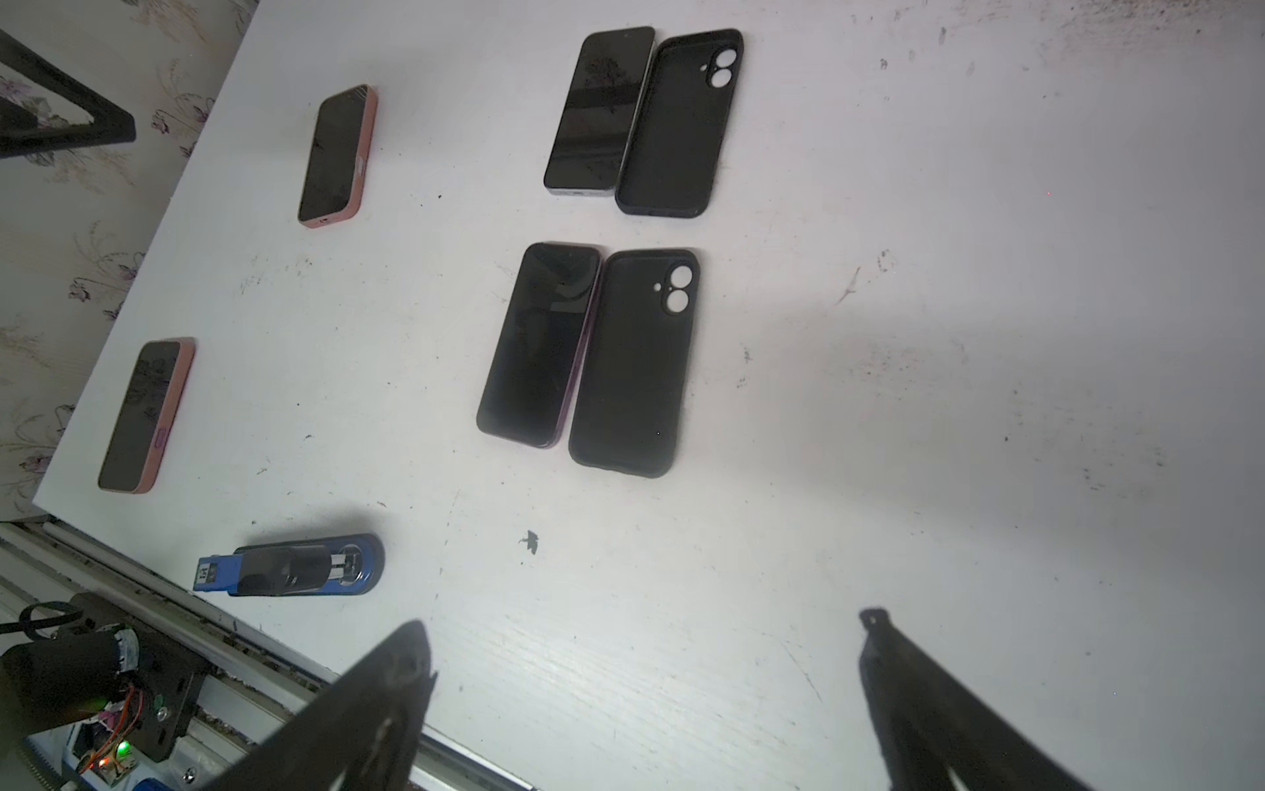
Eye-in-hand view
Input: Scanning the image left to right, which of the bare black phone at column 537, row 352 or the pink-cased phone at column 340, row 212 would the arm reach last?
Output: The bare black phone.
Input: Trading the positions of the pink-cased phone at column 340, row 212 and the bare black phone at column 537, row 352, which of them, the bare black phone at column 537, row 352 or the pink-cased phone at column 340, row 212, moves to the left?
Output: The bare black phone.
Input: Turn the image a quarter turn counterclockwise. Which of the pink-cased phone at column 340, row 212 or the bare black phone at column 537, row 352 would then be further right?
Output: The bare black phone.
